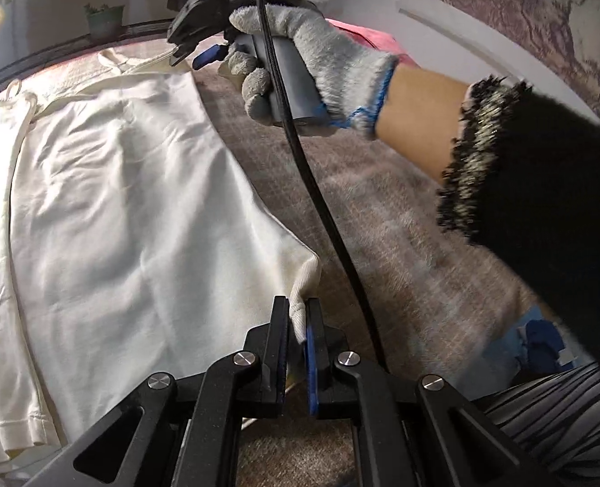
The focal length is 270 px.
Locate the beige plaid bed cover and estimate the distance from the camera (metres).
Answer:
(381, 231), 0.204 metres

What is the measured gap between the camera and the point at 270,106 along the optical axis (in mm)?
174

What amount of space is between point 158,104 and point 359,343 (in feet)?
0.883

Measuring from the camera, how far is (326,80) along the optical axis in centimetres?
14.2

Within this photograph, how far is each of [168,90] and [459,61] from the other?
3.459 ft

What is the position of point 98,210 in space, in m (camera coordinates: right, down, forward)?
(-0.136, -0.022, 0.147)

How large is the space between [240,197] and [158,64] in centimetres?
23.8

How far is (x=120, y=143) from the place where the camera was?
177 millimetres

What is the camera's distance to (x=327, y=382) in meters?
0.075

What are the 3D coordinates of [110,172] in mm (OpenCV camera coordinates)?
(-142, -52, 163)

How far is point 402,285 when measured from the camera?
18.0 centimetres

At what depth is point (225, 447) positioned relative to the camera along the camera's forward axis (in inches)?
1.79

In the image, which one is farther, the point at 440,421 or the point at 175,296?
the point at 175,296

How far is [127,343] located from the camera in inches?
4.49

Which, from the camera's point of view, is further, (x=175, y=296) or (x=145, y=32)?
(x=145, y=32)

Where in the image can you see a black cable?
(315, 196)

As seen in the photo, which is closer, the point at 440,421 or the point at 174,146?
the point at 440,421

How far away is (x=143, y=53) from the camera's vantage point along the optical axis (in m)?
0.313

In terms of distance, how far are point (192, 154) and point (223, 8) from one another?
0.399 feet
